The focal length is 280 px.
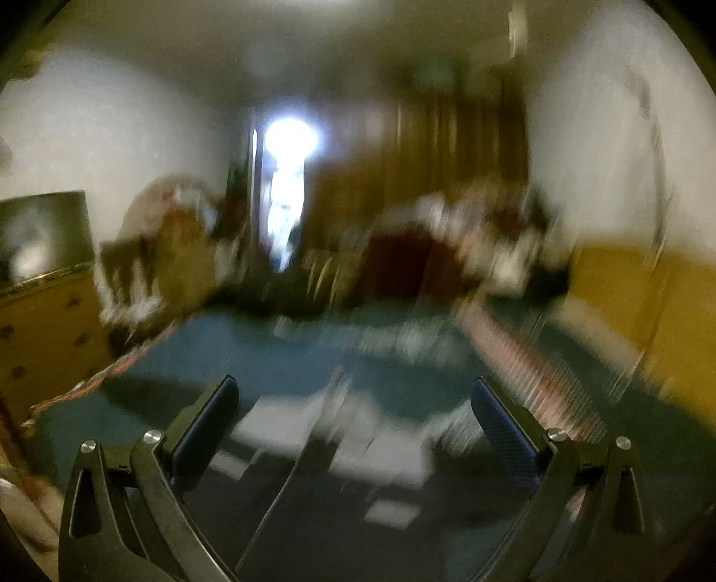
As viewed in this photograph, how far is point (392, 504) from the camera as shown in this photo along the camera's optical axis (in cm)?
35.4

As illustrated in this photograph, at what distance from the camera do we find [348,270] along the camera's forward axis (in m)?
1.233

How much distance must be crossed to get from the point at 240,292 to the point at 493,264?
1351mm

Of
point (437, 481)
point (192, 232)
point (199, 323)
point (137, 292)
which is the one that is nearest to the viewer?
point (437, 481)

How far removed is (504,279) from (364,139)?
146.9cm

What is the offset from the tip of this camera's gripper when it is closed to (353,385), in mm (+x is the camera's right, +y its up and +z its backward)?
(-6, -196, -589)

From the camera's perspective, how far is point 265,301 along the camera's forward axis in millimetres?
1111

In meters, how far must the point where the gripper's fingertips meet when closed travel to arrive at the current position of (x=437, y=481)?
0.420

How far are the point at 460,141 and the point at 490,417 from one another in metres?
2.200

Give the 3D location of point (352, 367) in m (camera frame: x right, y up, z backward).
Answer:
(-0.010, -0.206, -0.814)

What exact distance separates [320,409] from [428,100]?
2.228 meters

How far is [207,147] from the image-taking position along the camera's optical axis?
1963 millimetres

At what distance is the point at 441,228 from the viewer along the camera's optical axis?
1592 mm

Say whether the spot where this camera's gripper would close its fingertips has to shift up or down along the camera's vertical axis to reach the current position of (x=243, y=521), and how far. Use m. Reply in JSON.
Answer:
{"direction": "down", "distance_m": 0.302}

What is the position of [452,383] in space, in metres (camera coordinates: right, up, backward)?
(0.269, -0.234, -0.713)

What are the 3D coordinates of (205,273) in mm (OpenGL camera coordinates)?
(-1064, 179, -1755)

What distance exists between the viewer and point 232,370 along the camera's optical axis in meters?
0.724

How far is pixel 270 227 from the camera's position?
2454mm

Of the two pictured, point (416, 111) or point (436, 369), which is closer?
point (436, 369)

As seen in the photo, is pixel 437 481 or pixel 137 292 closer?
pixel 437 481

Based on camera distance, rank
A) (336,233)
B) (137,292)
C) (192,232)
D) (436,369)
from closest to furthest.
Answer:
(436,369)
(137,292)
(192,232)
(336,233)

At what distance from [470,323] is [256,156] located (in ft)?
7.910

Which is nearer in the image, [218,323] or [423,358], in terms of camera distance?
[423,358]

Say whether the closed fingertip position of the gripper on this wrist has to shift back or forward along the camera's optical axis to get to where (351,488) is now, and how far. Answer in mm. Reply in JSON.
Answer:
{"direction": "forward", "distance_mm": 259}

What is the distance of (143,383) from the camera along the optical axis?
1.855 feet

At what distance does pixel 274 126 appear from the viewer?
221.3 centimetres

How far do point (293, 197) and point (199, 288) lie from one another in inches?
46.71
